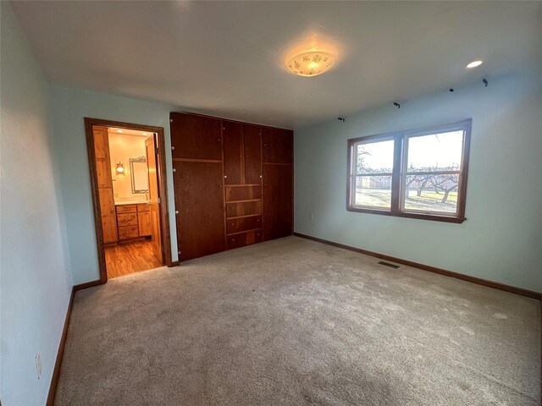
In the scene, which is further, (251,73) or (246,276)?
(246,276)

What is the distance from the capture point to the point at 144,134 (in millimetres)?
4938

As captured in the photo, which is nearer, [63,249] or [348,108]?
[63,249]

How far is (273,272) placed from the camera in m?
3.35

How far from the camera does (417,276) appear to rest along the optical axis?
3.14 m

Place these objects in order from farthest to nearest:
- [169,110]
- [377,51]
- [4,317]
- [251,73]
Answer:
[169,110] > [251,73] > [377,51] > [4,317]

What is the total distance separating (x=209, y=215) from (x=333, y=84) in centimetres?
279

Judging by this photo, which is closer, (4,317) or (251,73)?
(4,317)

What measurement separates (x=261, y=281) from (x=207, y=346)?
1.26 m

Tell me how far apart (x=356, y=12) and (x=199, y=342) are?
8.90ft

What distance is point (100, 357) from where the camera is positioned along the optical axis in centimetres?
179

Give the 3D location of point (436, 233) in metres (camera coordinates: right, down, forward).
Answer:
(2.28, 0.43, 3.22)

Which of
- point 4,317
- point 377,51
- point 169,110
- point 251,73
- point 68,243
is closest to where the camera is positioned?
point 4,317

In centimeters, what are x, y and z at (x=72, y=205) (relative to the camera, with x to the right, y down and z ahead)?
(-243, 4, 286)

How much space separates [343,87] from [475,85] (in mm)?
1530

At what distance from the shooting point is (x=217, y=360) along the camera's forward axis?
5.69 ft

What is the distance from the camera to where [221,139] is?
13.5 feet

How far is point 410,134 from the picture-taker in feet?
11.1

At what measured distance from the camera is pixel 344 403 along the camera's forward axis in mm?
1389

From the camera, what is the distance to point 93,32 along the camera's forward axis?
1.72 meters

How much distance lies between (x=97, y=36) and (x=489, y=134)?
4.02 metres

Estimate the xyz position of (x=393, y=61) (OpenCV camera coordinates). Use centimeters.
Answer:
(115, -133, 219)

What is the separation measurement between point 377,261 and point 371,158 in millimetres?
1703
